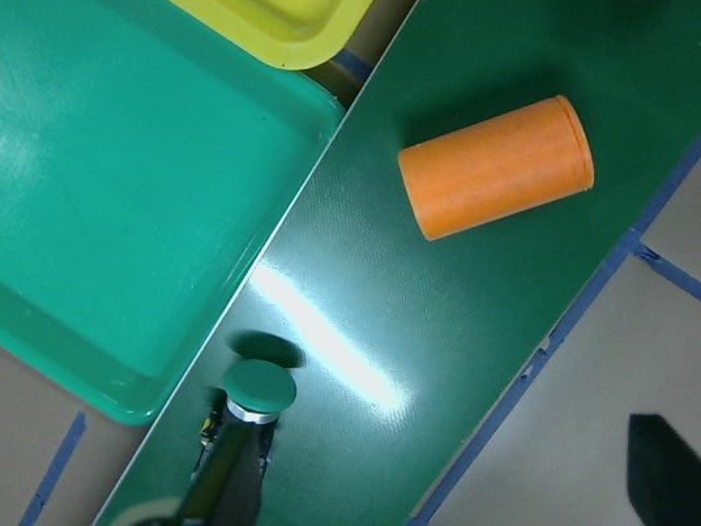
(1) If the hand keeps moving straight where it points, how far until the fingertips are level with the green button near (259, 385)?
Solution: Around 6.1in
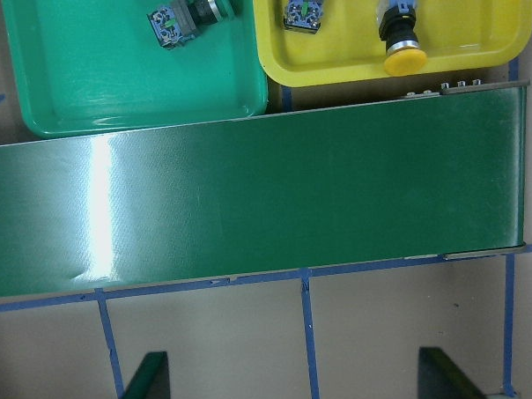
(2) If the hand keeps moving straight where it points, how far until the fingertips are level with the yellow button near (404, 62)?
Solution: Around 9.2in
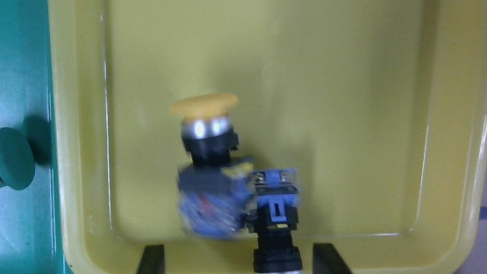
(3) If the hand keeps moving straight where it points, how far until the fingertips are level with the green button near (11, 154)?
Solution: Around 3.1in
